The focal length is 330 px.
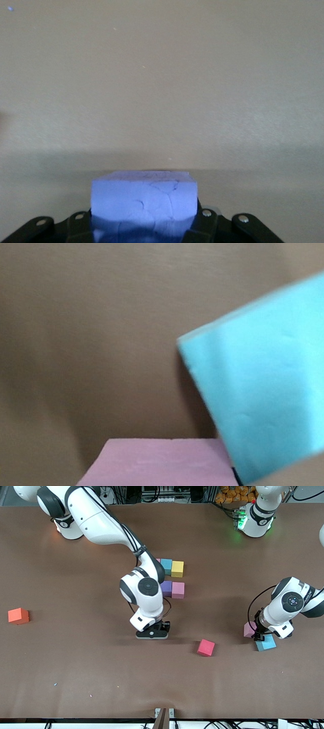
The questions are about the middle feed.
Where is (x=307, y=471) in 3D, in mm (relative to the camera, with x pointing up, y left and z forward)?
(-61, -82, 178)

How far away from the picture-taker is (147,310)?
0.170 metres

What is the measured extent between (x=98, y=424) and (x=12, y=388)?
0.049 m

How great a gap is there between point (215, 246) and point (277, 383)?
8.5cm

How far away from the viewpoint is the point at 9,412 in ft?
0.588

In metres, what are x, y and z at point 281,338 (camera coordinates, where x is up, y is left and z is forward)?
(0.009, -0.042, 0.112)

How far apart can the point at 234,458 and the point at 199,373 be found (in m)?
0.034

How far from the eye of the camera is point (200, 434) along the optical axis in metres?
0.177

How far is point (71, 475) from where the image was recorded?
18.2 cm

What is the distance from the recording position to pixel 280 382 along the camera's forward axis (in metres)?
0.114

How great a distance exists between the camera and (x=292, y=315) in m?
0.111

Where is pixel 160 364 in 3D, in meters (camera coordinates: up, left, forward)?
(0.000, 0.000, 0.173)

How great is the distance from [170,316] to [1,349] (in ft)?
0.292

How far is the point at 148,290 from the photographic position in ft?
0.554

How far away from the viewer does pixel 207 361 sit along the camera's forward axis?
11.4 centimetres

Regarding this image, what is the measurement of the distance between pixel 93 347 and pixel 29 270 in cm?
4.9

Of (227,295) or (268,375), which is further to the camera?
(227,295)

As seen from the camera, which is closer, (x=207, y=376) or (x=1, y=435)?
(x=207, y=376)

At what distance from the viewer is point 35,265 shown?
0.170m

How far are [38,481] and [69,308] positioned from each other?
0.096 meters
